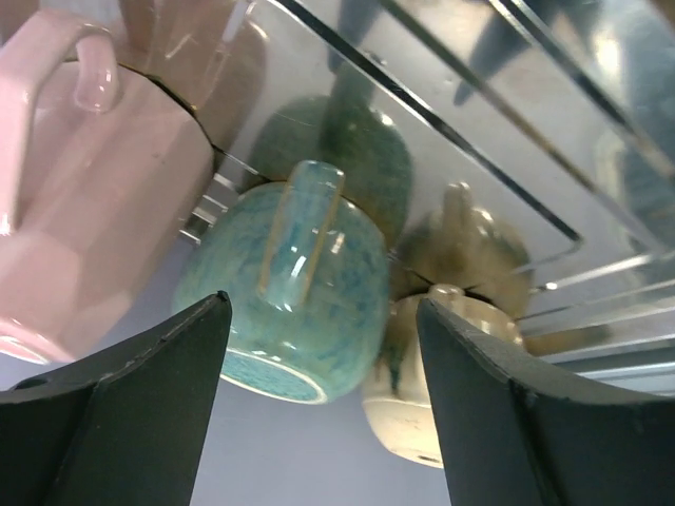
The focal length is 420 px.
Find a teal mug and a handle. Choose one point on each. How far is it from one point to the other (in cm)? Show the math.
Teal mug: pixel (296, 255), depth ≈ 15.2 cm
Handle: pixel (310, 199), depth ≈ 14.8 cm
Gap across the image ≈ 2.1 cm
Depth gap = 15.2 - 14.8 = 0.4 cm
Total distance = √(gap across the image² + depth gap²) = √(2.1² + 0.4²) = 2.1 cm
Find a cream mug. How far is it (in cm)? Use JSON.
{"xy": [397, 403], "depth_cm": 22.4}
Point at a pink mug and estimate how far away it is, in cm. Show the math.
Position in the image: (107, 163)
Opposite edges: (106, 32), (106, 332)
Size in the image = 332 - 32 = 300 px
Real size ≈ 11.3 cm
Distance from the camera = focal length · real size / size in the image = 420 · 11.3 / 300 = 15.8 cm
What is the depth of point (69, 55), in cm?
13.1
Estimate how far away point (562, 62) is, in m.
0.13
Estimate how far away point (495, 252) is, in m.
0.21
